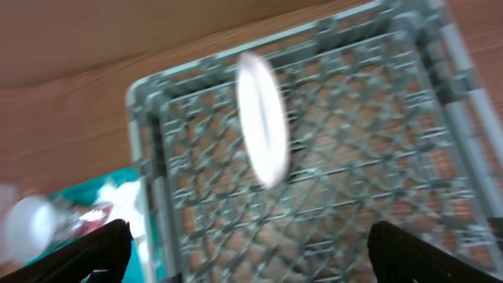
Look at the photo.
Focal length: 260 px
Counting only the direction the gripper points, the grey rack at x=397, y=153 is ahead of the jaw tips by 29 cm.
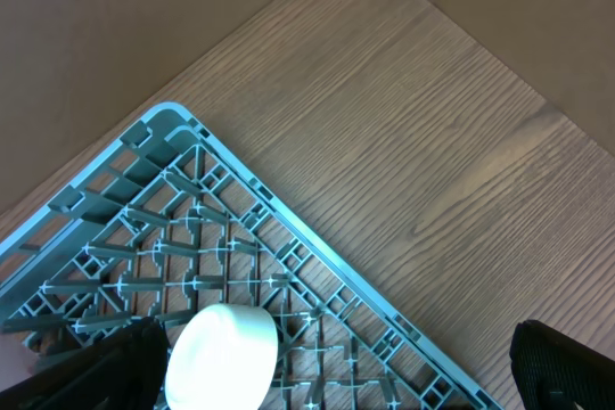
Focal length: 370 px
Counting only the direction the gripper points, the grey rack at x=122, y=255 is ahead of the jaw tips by 30 cm.
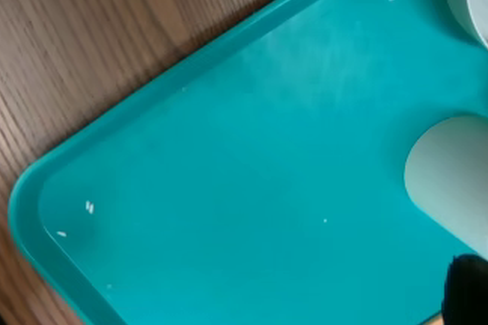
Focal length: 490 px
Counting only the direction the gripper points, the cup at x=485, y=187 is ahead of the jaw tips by 14 cm.
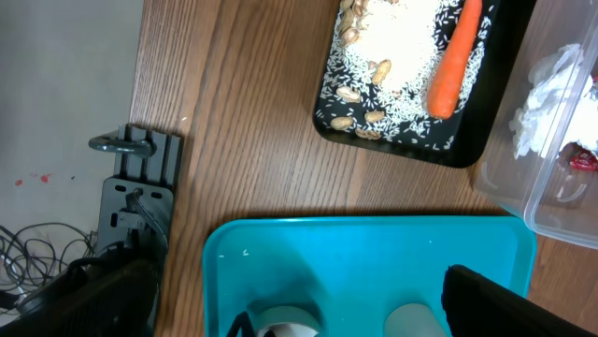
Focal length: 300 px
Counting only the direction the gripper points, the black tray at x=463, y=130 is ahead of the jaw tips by 26 cm.
